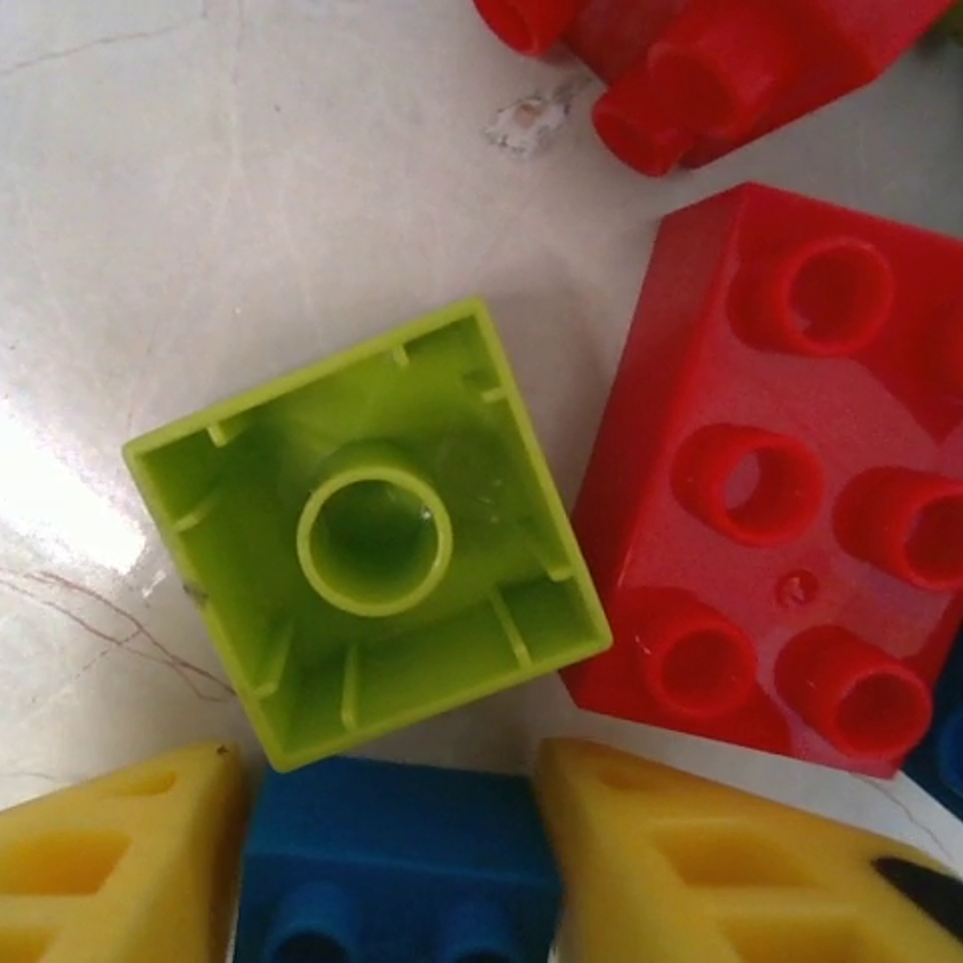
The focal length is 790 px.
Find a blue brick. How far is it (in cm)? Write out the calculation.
Position in the image: (388, 865)
Edge pixels: (243, 860), (552, 860)
Apparent span = 552 - 243 = 309 px
True span ~ 3.1 cm
Distance from the camera = focal length * true span / apparent span = 790 * 3.1 / 309 = 7.9 cm
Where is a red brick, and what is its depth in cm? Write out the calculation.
Position in the image: (807, 482)
Edge pixels: (727, 740), (875, 218)
Apparent span = sqrt((875 - 727)**2 + (740 - 218)**2) = 543 px
True span ~ 4.7 cm
Distance from the camera = focal length * true span / apparent span = 790 * 4.7 / 543 = 6.8 cm
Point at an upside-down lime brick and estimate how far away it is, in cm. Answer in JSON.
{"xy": [370, 532], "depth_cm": 8.0}
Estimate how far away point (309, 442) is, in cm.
8.2
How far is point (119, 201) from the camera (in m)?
0.082
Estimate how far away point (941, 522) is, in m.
0.067
